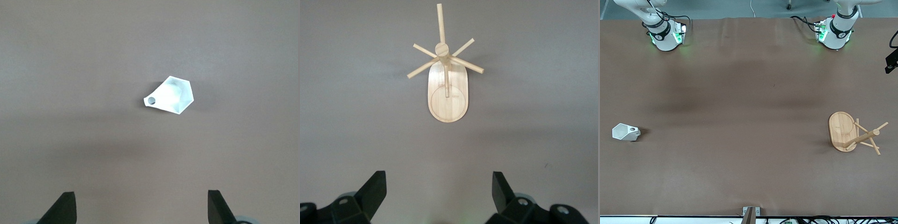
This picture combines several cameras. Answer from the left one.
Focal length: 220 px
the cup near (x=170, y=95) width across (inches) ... 3.8
